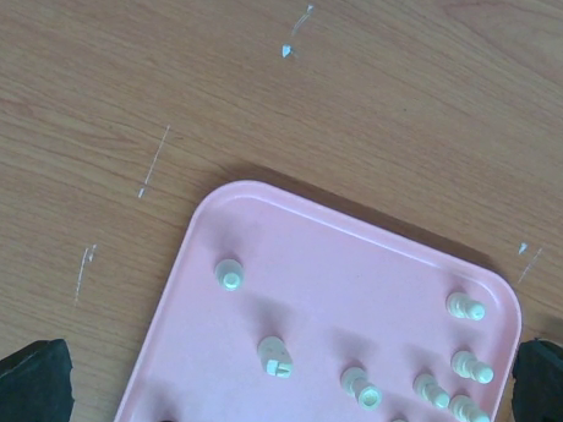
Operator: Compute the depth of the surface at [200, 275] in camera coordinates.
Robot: 28.6cm
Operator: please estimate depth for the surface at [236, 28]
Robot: 29.6cm
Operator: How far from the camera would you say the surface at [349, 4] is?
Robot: 30.8cm
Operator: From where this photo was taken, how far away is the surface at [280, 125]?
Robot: 29.9cm
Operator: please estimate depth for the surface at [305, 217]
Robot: 29.6cm
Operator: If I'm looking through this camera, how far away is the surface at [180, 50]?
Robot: 29.1cm
